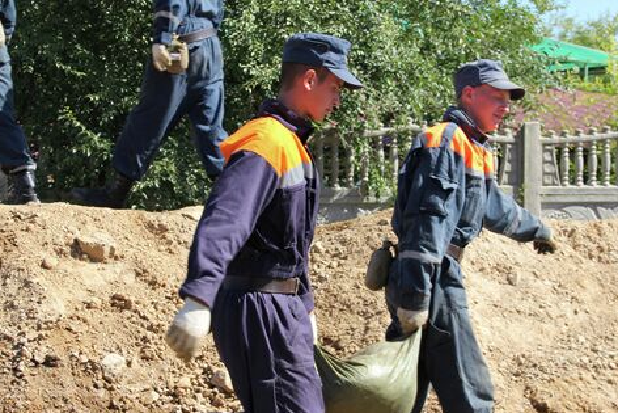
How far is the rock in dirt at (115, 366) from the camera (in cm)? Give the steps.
Edges: (100, 364), (127, 365)
Actual size ≈ 12.8 cm
Size in pixels = √((127 − 100)² + (365 − 364)²) = 27 px
Focal length ≈ 1060 px
Distance from the camera = focal length × actual size ÷ size in pixels = 1060 × 12.8 ÷ 27 = 502.5 cm
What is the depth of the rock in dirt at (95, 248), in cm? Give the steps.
Edges: (75, 243), (116, 250)
Actual size ≈ 22.5 cm
Size in pixels = √((116 − 75)² + (250 − 243)²) = 42 px
Distance from the camera = focal length × actual size ÷ size in pixels = 1060 × 22.5 ÷ 42 = 567.9 cm
